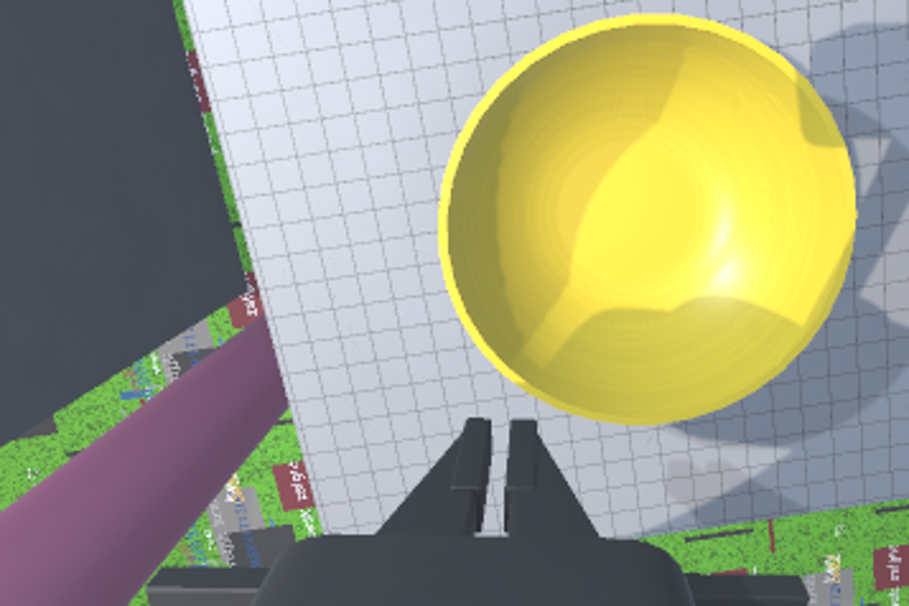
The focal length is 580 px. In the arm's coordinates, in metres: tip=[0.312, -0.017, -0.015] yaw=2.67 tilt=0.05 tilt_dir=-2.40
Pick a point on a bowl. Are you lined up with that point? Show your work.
Bowl: at (648, 220)
Spot straight below the gripper: (509, 350)
Offset right in the picture ≈ 0.054 m
Offset up in the picture ≈ 0.057 m
Picture right, in the arm's axes = (cos(yaw), sin(yaw)) = (cos(2.67), sin(2.67)) = (-0.891, 0.454)
Picture up, in the arm's axes = (-sin(yaw), cos(yaw)) = (-0.454, -0.891)
Move = offset right × picture right + offset up × picture up = 0.054 × (-0.891, 0.454) + 0.057 × (-0.454, -0.891) = (-0.074, -0.026) m
New position = tip + move = (0.312, -0.017) + (-0.074, -0.026) = (0.238, -0.043) m
Length of the move = √((-0.074)² + (-0.026)²) = 0.078 m
Lined up (within 0.02 m)? 0.078 ≥ 0.02, so no
